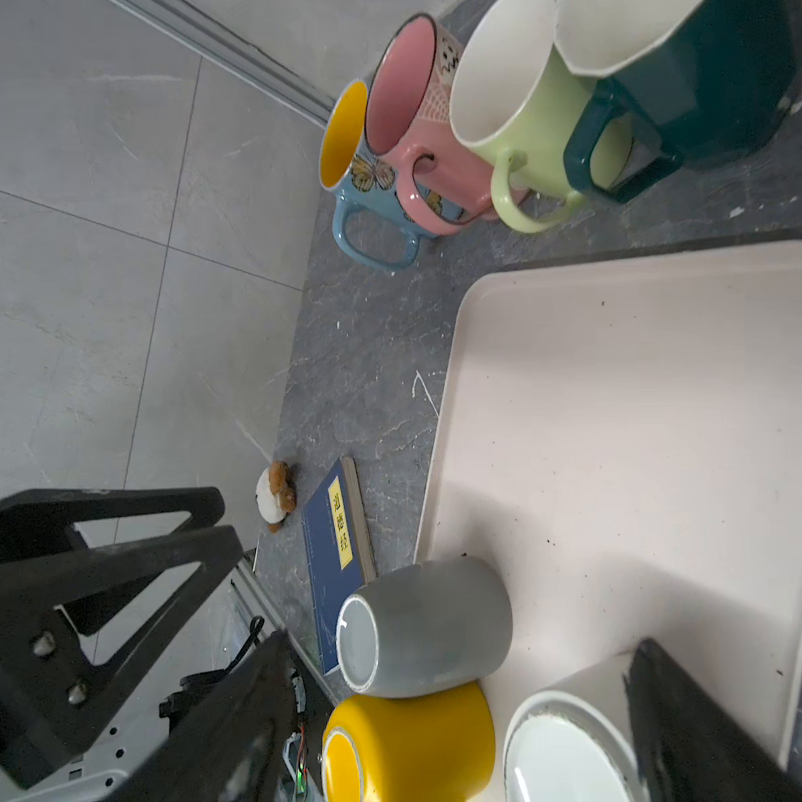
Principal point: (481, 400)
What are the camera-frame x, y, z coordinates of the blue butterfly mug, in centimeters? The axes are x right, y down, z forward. (-8.7, -17.0, 36.4)
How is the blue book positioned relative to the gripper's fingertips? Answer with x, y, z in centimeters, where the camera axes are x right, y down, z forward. (-14.5, 8.0, 40.7)
